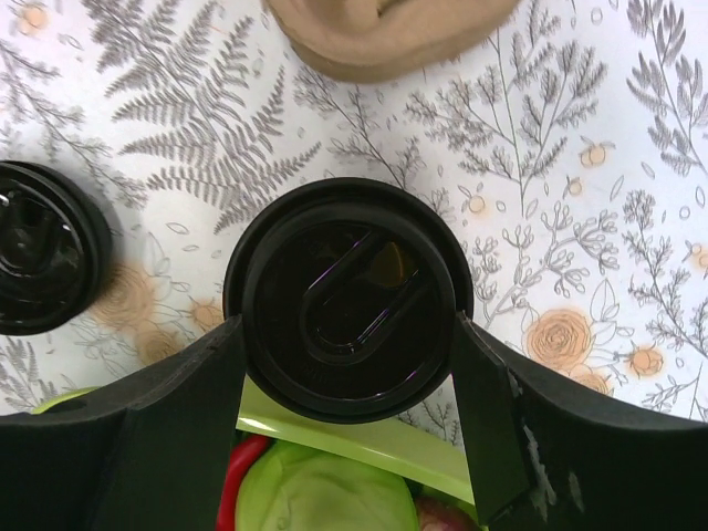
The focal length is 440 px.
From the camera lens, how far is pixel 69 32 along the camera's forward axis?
0.23 meters

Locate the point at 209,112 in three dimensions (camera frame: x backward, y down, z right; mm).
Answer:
(-234, -85, -78)

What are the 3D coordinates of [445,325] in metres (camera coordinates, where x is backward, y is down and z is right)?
(-0.143, 0.018, 0.030)

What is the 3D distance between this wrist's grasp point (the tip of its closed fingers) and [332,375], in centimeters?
1.8

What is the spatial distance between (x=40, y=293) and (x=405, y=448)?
21.2 centimetres

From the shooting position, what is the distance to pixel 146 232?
24.9cm

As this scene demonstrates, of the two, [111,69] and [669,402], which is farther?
[669,402]

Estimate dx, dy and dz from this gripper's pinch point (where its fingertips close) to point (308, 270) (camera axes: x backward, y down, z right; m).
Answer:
(0.006, -0.019, -0.014)

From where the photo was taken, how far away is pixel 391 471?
0.650 ft

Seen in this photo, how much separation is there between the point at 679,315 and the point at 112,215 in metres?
0.34

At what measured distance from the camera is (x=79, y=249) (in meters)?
0.22

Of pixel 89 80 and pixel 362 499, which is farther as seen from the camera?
pixel 89 80

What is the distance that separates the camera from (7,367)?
0.27m

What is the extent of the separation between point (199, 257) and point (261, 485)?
0.421 feet

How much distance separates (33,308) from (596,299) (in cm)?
31.7

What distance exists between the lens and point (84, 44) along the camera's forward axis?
22.7 cm

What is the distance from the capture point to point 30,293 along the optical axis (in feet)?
0.78

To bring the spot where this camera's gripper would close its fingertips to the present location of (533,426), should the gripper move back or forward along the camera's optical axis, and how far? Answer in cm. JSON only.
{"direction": "back", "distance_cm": 7.4}

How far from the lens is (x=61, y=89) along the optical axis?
0.23 meters

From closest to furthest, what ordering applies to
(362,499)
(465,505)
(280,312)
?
1. (280,312)
2. (362,499)
3. (465,505)

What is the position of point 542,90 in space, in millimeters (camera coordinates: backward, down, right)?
(-228, -95, 99)

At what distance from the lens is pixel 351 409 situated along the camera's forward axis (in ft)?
0.50

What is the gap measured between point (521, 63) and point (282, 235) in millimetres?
169

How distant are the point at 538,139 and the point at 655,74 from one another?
0.07 metres

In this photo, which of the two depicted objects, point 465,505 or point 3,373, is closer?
point 465,505

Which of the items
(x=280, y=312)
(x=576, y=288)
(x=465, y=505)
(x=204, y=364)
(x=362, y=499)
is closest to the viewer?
(x=204, y=364)

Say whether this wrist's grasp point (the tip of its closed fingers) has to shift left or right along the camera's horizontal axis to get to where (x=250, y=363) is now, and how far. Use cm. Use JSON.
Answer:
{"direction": "left", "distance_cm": 3.5}
